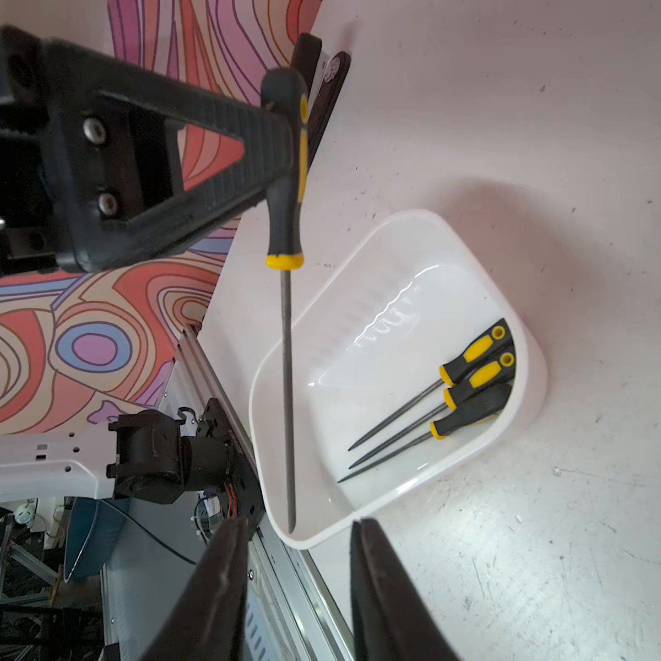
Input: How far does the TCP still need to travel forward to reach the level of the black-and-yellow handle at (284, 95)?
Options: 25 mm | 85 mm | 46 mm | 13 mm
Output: 85 mm
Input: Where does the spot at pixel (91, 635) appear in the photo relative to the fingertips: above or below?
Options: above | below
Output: below
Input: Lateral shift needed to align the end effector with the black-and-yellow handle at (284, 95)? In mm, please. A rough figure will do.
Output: Left: 8 mm
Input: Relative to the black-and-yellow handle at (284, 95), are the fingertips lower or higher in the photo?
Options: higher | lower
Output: lower
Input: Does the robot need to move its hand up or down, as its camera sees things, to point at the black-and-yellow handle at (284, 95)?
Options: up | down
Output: up
